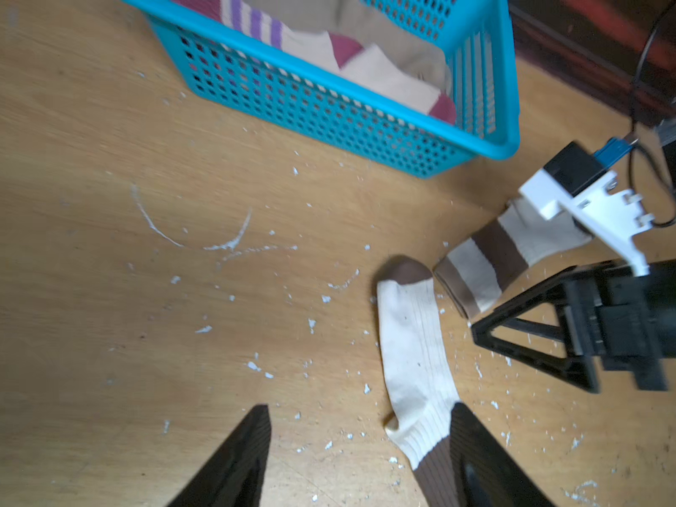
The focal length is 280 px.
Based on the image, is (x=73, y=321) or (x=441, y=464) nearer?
(x=73, y=321)

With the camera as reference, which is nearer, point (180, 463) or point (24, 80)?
point (180, 463)

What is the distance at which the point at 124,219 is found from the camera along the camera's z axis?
9.46 inches

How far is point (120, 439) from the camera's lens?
204 millimetres

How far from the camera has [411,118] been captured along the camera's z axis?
0.235 metres

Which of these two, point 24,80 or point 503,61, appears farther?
point 503,61

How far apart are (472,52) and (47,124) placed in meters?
0.436

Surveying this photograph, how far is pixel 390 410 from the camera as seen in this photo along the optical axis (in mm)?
266

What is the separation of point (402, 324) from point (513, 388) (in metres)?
0.153

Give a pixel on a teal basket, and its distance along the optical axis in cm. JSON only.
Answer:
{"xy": [333, 109], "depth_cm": 25.5}

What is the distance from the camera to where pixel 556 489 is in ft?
0.964

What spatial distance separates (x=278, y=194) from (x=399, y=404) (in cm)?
22.3

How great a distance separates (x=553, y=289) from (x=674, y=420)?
1.399 feet

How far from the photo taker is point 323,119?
0.276 metres

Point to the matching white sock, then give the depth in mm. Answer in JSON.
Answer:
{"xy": [411, 338], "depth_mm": 288}

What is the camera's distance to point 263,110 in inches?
11.14

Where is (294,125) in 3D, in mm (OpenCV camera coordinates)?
(-44, -124, 297)

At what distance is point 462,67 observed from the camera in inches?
13.87

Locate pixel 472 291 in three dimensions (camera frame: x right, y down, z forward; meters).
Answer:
(0.160, 0.042, 0.328)
